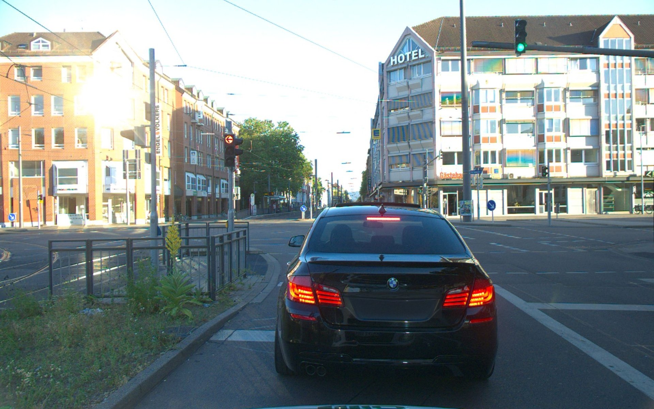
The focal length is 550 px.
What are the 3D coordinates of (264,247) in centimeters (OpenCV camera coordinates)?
(-235, 154, 1915)

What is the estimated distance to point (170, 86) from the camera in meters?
70.1

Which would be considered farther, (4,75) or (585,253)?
(4,75)

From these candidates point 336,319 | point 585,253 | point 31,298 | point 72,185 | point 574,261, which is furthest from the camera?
point 72,185

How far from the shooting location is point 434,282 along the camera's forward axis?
3971 millimetres

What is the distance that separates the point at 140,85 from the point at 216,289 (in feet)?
189

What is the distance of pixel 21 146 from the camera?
55887mm

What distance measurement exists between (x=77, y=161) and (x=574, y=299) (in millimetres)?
57833

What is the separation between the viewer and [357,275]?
3920 mm

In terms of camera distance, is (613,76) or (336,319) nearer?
(336,319)

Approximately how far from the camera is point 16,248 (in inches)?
862

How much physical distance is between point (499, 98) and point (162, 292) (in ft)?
180

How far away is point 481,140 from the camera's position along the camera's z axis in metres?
57.1

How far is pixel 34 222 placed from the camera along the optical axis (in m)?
57.1

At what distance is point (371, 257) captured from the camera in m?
4.00

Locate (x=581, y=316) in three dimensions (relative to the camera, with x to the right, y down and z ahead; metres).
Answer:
(3.31, 1.46, 7.31)

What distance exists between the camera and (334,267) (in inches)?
156

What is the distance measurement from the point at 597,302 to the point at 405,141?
51.8 m

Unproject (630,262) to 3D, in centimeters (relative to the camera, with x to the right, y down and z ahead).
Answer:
(758, 148, 1399)

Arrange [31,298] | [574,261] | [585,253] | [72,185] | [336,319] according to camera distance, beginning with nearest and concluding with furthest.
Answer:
1. [336,319]
2. [31,298]
3. [574,261]
4. [585,253]
5. [72,185]

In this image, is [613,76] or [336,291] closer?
[336,291]

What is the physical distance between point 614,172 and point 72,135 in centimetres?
5658

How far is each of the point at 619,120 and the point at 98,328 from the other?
6120cm
